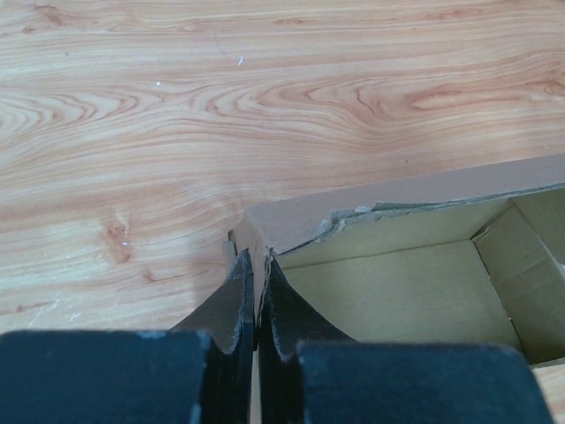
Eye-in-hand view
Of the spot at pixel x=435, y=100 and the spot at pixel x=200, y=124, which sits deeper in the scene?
spot at pixel x=435, y=100
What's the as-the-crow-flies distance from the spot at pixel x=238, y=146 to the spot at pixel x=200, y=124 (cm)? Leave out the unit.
3
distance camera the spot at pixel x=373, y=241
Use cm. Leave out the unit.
24
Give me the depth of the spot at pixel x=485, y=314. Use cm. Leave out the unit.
26
